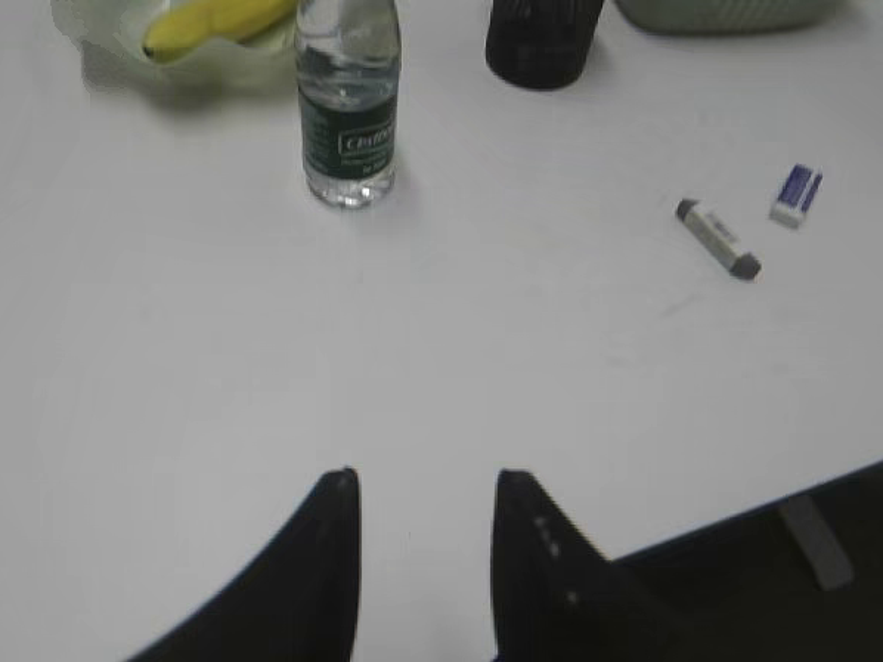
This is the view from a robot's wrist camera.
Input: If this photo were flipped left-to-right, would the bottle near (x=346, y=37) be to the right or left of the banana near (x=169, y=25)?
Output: left
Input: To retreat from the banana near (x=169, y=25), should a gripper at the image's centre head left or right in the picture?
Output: right
